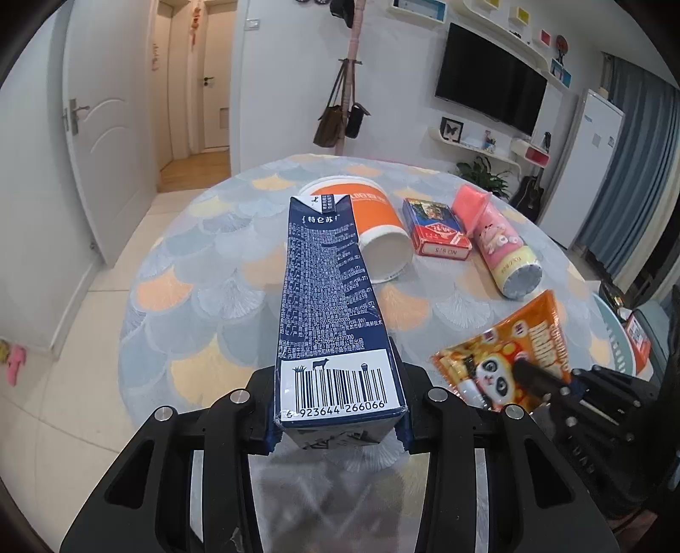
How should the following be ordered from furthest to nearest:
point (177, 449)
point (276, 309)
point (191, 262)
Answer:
point (191, 262) → point (276, 309) → point (177, 449)

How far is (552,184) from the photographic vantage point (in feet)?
6.11

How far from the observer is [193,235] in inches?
9.29

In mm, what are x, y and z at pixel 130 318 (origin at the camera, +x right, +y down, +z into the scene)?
(-168, 29, 158)

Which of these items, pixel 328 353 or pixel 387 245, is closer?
pixel 328 353

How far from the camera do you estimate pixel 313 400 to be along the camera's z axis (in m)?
0.07

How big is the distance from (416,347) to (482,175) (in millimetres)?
2030

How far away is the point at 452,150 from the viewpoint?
169.9 centimetres

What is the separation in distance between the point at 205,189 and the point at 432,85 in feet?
6.23

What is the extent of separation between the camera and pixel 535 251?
0.979ft

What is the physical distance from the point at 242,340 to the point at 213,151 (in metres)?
3.22

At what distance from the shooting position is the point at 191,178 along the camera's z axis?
1.99 meters

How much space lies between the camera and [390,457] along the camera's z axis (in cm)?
12.1

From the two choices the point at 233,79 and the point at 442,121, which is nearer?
the point at 233,79

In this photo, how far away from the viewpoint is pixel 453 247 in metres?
0.24

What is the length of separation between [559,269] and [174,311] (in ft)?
1.50

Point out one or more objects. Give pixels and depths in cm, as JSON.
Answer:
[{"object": "blue milk carton", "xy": [329, 306], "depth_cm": 9.2}, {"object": "worktop", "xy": [212, 272], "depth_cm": 20.4}]

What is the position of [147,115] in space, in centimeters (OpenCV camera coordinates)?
(-150.1, -129.5, 129.7)
